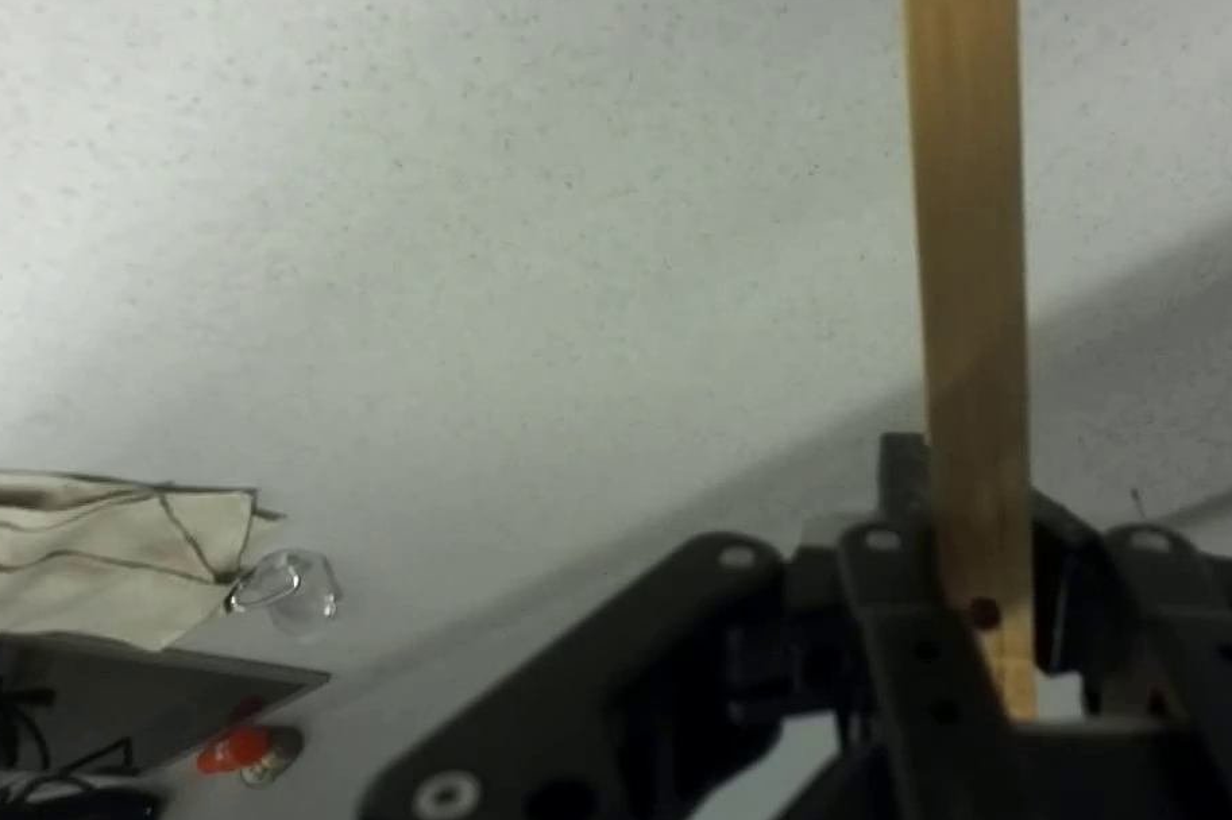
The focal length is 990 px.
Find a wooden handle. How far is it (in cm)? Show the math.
Pixel: (985, 418)
Endpoints: (921, 303), (1024, 298)
Size in pixels = √((1024 − 921)² + (303 − 298)²) = 103 px
Actual size ≈ 1.2 cm
Distance = focal length × actual size / size in pixels = 990 × 1.2 / 103 = 11.5 cm
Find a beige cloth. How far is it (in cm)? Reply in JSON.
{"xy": [43, 553], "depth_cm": 51.5}
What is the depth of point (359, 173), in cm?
35.2
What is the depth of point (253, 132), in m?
0.328
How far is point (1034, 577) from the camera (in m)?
0.129
